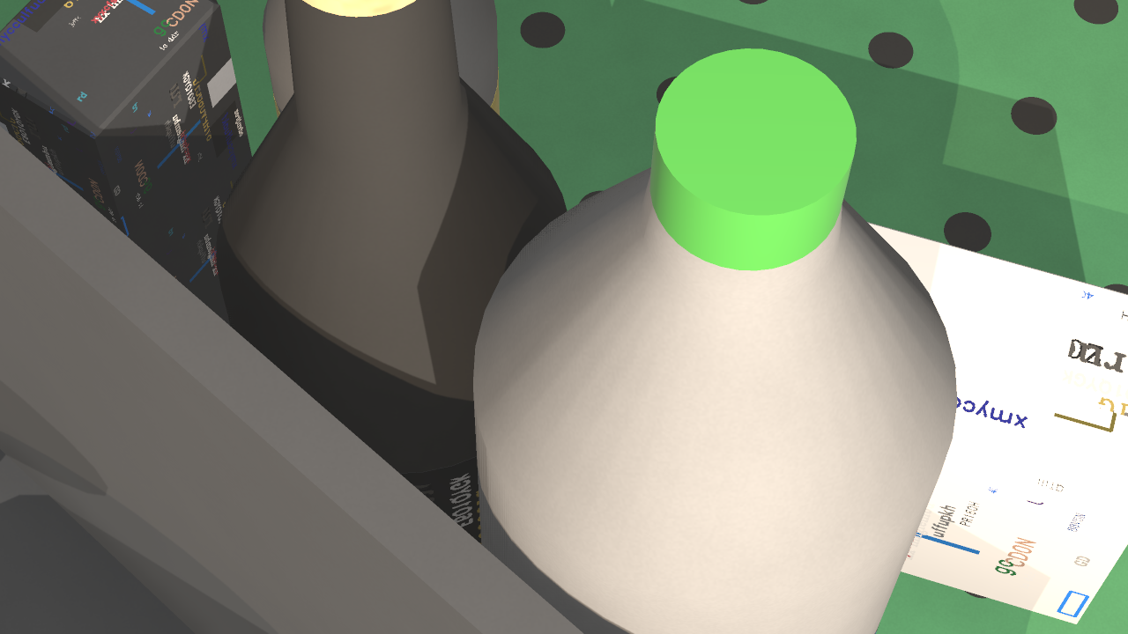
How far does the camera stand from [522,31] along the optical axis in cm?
70.4

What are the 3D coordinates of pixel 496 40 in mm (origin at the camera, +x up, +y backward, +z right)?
(71, -537, -17)

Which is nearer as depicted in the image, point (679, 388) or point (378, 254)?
point (679, 388)

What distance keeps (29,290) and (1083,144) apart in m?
0.38

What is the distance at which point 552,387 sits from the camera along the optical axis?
353 mm

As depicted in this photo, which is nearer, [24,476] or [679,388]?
[679,388]

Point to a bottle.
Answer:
[715,379]

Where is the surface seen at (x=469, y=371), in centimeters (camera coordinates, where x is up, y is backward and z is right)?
(-1.1, -42.8, -1.9)

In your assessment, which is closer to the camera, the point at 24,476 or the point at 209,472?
the point at 209,472

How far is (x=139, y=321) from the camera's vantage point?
397 mm

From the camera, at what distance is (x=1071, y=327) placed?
0.56 metres

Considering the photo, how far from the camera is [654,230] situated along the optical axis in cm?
32.4

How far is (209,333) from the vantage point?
0.40m

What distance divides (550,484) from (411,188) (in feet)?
0.23

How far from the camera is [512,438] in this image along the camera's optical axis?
1.195ft

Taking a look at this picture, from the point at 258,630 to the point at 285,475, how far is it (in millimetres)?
139

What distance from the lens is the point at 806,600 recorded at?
365mm

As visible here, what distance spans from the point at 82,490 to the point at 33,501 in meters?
0.05
